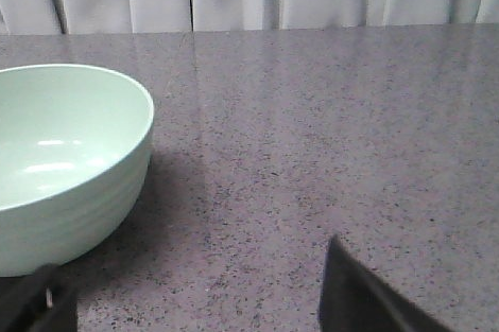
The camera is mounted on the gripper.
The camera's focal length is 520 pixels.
[request] Advance the TCP 50 centimetres along its approach direction: would it remain short of the bowl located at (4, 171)?
[reply] nope
[request] What side-to-side motion aligns the claw with the bowl, in cm? Roughly is fine. Say it as you would aloud.
[reply] left by sixteen centimetres
